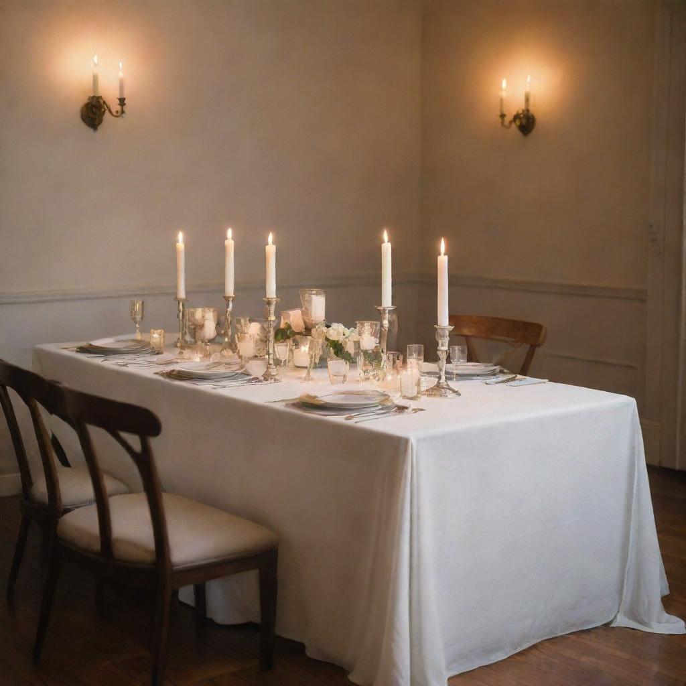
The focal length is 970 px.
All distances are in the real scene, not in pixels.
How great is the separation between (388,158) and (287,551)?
146 inches

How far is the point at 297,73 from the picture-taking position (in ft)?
18.0

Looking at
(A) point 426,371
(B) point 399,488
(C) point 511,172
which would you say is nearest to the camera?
(B) point 399,488

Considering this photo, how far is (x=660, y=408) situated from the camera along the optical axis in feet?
16.4

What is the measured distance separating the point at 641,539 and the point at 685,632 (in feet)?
1.01

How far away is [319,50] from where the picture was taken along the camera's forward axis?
5570mm

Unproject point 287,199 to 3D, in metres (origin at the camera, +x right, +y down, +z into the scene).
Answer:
(-0.32, -0.82, 5.52)

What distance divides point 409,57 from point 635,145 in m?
1.71

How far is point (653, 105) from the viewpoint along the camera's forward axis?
15.8ft

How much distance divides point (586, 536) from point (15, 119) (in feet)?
10.3

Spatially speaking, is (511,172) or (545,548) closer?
(545,548)

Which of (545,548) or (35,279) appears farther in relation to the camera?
(35,279)

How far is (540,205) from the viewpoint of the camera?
17.9ft

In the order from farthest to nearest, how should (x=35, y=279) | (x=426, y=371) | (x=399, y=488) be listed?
(x=35, y=279)
(x=426, y=371)
(x=399, y=488)

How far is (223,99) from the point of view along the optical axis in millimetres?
5176

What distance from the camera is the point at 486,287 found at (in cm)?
582

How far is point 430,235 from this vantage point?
20.2 ft

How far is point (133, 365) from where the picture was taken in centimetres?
349

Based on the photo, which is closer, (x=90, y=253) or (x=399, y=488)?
(x=399, y=488)

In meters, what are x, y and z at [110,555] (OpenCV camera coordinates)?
(-0.61, 0.56, 2.55)

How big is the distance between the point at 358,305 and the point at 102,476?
3.55 meters

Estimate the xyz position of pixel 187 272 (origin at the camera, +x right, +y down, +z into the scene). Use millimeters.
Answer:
(-822, -375, 5133)

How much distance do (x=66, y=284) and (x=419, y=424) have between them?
270 cm
